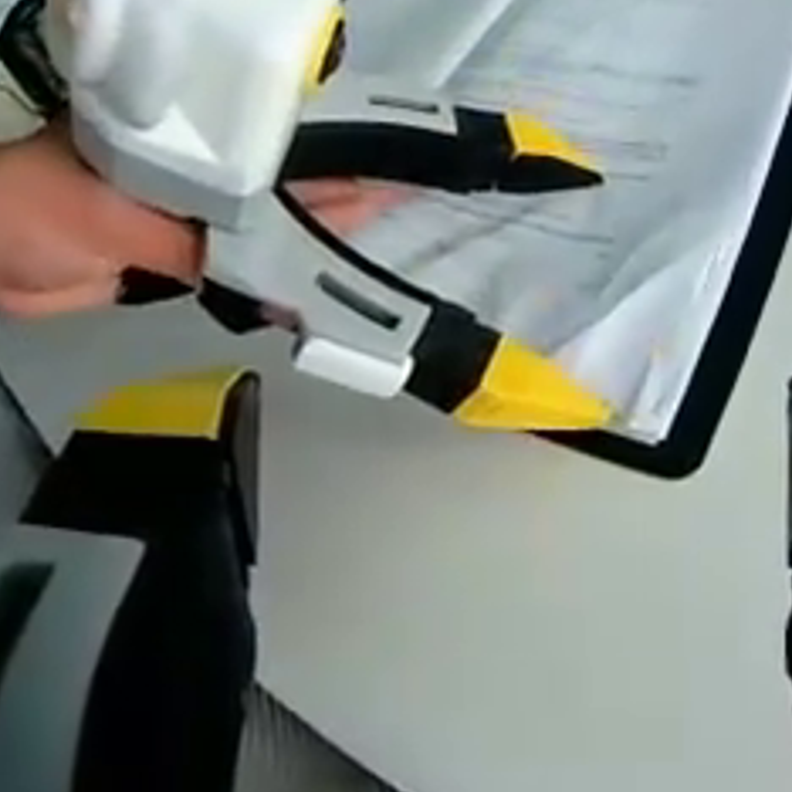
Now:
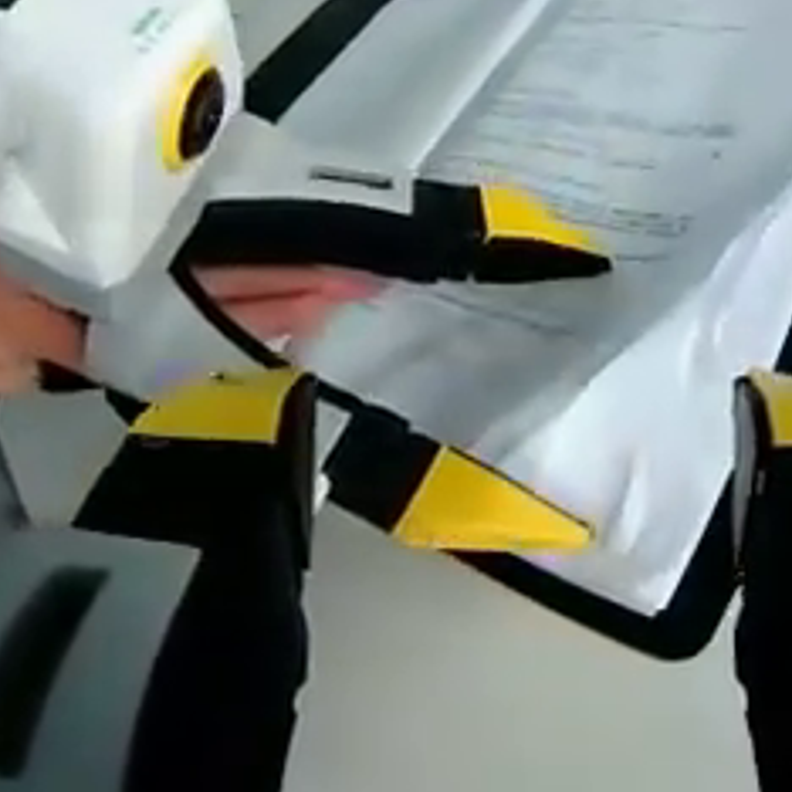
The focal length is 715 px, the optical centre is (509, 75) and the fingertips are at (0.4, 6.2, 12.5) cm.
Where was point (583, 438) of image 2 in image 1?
[590, 313]
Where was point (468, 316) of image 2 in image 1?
[481, 221]
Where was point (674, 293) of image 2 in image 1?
[656, 205]
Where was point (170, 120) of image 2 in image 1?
[319, 52]
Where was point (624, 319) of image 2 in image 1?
[614, 223]
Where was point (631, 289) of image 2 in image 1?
[619, 200]
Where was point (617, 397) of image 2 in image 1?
[615, 286]
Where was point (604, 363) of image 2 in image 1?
[599, 258]
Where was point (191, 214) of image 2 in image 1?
[290, 135]
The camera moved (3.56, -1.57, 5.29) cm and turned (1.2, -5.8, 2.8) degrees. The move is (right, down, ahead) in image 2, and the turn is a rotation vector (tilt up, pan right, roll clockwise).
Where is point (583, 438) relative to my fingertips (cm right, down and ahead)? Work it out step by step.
Same point in image 1: (590, 313)
Lens distortion: too large to triangulate
Depth by eye: about 18.1 cm
Right of the camera: about 2.1 cm
Down from the camera: about 10.1 cm
From the fingertips = (right, down, depth) - fingertips = (2.1, 10.1, 18.1) - (0.4, 6.2, 12.5) = (1.7, 3.9, 5.6) cm
Between the fingers? no
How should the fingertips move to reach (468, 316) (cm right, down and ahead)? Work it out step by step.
Same point in image 1: (481, 221)
Lens distortion: small
Without the rotation = (481, 221) rotated by (-1.2, 5.8, -2.8) degrees = (561, 236)
Parallax in x = 561 - 468 = 93 px
Pixels from centre = 561 - 509 = 52 px
Depth = (focal length * move right - pixels from centre * move ahead) / parallax = (715 * 3.56 - 52 * 5.29) / 93 = (2545.4 - 275.08) / 93 = 2270.32 / 93 = 24.4 cm
Right of the camera: about -1.5 cm
Down from the camera: about 8.6 cm
From the fingertips = (right, down, depth) - fingertips = (-1.5, 8.6, 24.4) - (0.4, 6.2, 12.5) = (-1.9, 2.4, 11.9) cm
Between the fingers? no
